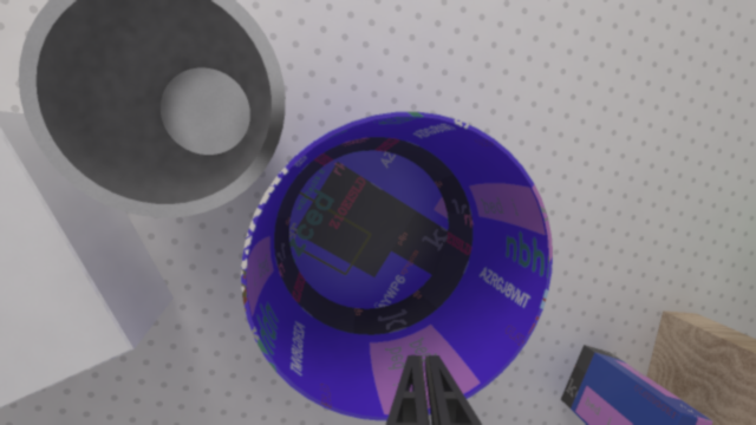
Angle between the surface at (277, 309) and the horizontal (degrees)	82
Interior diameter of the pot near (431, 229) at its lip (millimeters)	105
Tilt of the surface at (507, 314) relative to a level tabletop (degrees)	88
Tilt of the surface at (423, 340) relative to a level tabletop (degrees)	79
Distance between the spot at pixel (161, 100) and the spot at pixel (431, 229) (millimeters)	138
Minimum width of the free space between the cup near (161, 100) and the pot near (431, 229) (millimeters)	4
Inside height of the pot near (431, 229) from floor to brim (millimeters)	70
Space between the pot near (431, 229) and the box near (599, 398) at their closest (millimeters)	94
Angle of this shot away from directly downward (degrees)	15
